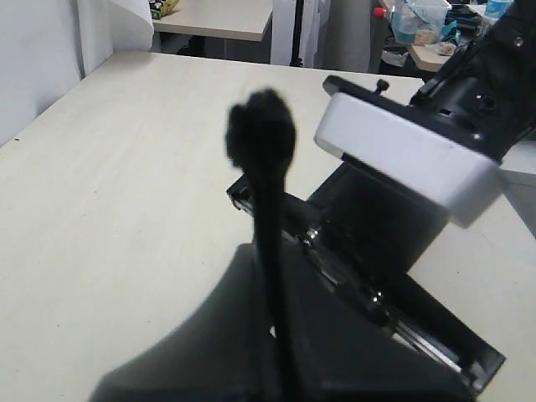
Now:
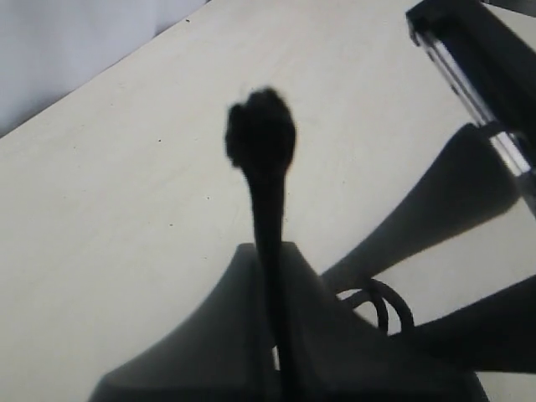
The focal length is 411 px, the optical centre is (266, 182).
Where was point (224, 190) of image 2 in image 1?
[76, 308]
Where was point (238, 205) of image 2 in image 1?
[94, 320]
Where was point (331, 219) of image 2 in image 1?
[194, 303]
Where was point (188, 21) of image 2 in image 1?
[16, 137]
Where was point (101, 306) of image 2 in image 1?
out of view
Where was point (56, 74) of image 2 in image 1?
out of view
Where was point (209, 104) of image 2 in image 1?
[50, 218]
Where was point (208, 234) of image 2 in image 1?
[62, 363]
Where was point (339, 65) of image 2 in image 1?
[182, 148]
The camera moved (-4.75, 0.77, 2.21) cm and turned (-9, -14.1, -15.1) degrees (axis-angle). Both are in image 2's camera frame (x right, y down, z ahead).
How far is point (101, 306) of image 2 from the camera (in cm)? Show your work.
In image 1: out of view, so can't triangulate
Depth ≈ 29.3 cm
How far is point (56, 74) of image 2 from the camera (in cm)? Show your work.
In image 1: out of view, so can't triangulate
Depth ≈ 43.1 cm
